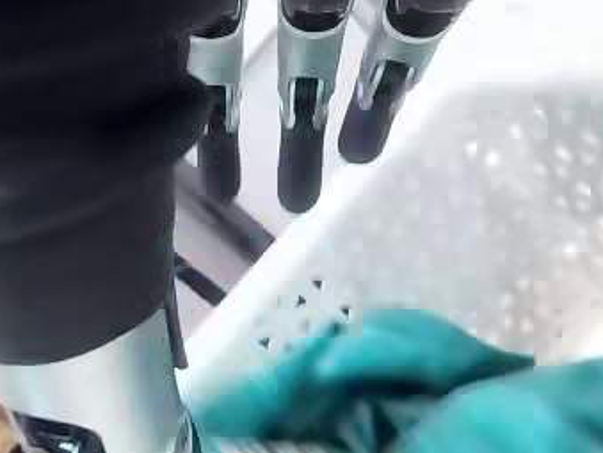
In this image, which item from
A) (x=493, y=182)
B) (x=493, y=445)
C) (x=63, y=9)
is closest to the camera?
(x=63, y=9)

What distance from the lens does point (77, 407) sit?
73 mm

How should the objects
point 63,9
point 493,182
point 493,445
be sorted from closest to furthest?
point 63,9 → point 493,445 → point 493,182

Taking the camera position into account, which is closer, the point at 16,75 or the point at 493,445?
the point at 16,75

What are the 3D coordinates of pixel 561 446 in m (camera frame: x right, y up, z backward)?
(0.063, -0.054, -0.138)

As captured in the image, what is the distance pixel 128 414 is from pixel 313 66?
0.329 feet

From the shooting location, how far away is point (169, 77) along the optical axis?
61mm

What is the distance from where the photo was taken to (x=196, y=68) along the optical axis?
0.134 m

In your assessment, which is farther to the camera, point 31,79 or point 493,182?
point 493,182

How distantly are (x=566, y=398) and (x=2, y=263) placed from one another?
140 mm

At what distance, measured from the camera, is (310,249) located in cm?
17.8

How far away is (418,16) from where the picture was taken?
0.375ft

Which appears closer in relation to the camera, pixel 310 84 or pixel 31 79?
pixel 31 79

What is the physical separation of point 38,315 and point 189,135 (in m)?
0.029

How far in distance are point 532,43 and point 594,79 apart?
2.1 centimetres

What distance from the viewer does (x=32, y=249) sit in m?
0.058

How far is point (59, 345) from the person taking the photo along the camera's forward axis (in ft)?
0.217

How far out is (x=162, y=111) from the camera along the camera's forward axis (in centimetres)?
6.1

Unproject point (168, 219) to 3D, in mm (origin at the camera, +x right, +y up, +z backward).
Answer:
(-18, 1, -71)

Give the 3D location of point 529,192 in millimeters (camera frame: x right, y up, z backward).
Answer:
(79, 12, -202)

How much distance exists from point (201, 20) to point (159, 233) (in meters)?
0.027

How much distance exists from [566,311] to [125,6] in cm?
21.0

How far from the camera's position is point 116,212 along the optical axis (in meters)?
0.061
